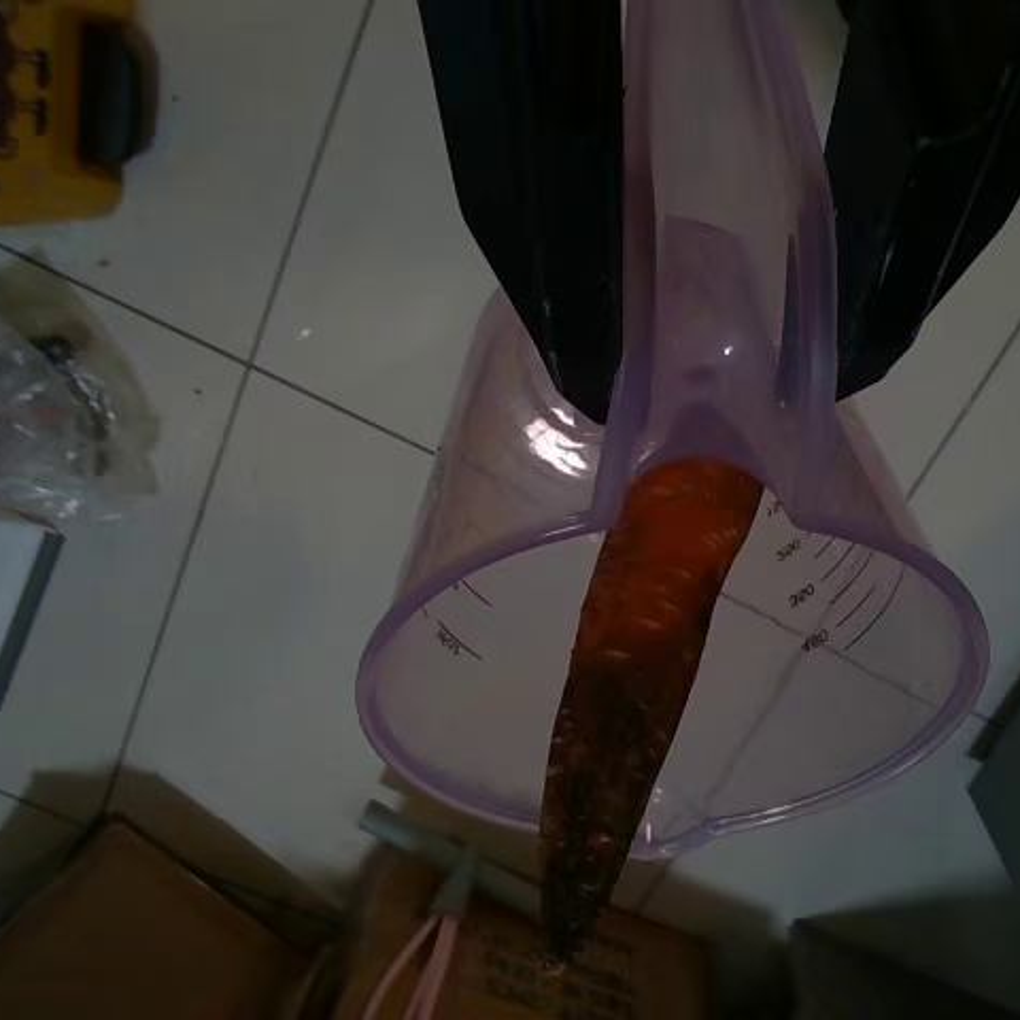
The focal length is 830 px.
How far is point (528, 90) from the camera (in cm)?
6.4
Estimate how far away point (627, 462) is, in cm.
8.8
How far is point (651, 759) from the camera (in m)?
0.104
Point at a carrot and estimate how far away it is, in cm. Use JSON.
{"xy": [632, 681], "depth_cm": 9.6}
